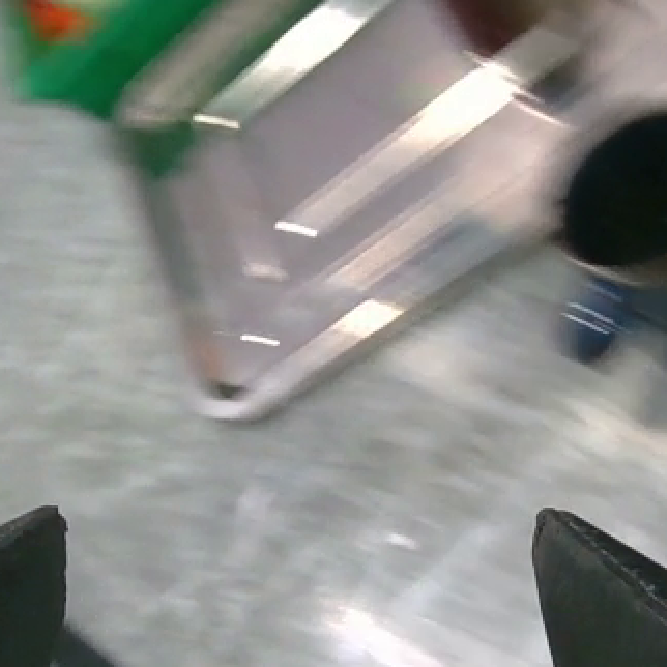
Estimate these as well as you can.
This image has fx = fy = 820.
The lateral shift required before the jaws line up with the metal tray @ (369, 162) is 2.4 centimeters right.
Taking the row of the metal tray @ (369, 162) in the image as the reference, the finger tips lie below it.
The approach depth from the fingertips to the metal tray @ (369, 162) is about 29.8 centimeters.
